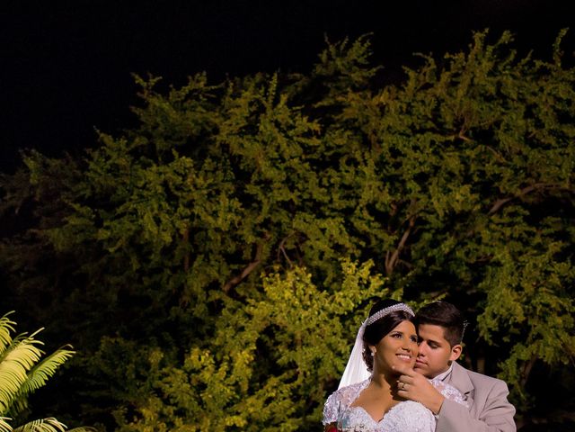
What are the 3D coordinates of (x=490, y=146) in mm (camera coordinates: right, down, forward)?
(4765, -1638, 16688)

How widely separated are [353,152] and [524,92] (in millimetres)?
4015

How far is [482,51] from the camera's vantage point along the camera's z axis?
17.0m

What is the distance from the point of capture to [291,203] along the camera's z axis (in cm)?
1698

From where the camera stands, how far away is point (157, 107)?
17734mm

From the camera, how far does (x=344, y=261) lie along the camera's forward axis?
15508 millimetres

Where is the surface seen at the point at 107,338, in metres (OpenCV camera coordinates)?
(-3.69, 2.51, 14.53)

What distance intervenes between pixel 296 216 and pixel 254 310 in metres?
2.83

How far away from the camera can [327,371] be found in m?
13.6

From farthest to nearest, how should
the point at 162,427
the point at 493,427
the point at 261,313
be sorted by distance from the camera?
1. the point at 261,313
2. the point at 162,427
3. the point at 493,427

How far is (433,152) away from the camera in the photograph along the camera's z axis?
16281 mm

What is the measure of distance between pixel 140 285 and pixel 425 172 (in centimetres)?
715

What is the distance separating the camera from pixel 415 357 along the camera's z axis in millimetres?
3637

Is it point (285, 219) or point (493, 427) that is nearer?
point (493, 427)

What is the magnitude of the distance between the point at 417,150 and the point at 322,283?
3666 millimetres

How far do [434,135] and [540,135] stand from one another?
2.26 m

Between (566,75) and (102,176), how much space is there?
10642mm

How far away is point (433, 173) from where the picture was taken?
16.1 meters

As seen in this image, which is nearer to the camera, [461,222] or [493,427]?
[493,427]

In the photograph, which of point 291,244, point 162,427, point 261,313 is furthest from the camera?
point 291,244

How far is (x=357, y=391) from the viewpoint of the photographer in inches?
154

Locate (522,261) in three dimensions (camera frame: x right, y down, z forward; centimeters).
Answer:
(491, 95, 1484)

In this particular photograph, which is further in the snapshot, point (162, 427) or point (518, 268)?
point (518, 268)
